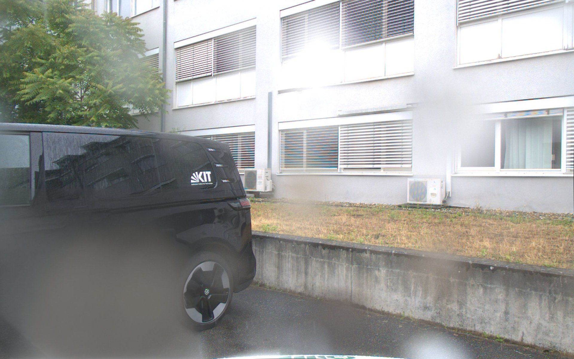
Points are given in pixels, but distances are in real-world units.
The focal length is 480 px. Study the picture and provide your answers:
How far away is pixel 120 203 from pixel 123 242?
324 mm

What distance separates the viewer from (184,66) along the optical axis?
56.4 ft

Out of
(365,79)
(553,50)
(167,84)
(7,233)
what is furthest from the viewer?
(167,84)

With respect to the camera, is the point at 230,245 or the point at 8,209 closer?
the point at 8,209

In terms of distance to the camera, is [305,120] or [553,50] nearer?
[553,50]

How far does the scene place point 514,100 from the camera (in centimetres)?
969

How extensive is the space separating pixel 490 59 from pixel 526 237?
16.8 feet

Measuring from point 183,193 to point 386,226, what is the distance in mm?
3849

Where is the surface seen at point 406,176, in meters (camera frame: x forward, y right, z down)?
(11.18, 2.66, -0.01)

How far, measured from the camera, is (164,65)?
1771 centimetres

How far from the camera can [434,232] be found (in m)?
6.60

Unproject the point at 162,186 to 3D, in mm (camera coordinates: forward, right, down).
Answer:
(4335, -1161, 87)

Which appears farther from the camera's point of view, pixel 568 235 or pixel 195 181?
pixel 568 235

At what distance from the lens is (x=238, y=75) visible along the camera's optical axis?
1538 cm

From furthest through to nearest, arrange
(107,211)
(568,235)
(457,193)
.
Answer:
(457,193), (568,235), (107,211)

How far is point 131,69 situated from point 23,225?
12.4 metres

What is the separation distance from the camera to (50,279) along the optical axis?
3571 mm

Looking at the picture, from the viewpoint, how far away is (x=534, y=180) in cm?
937

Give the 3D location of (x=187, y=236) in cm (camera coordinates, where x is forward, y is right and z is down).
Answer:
(455, -98, 53)

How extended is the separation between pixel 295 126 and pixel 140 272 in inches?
378

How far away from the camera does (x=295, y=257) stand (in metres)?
6.24

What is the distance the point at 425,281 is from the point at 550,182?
559 centimetres

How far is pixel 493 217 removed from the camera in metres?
8.73
